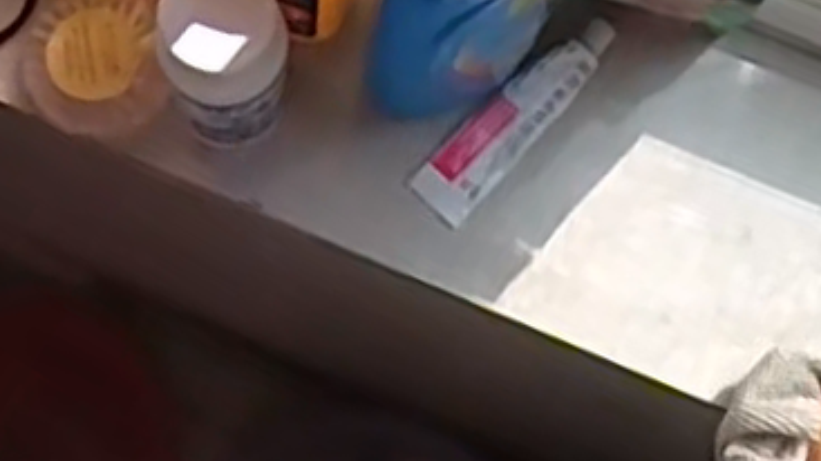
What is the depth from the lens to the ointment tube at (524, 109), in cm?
51.4
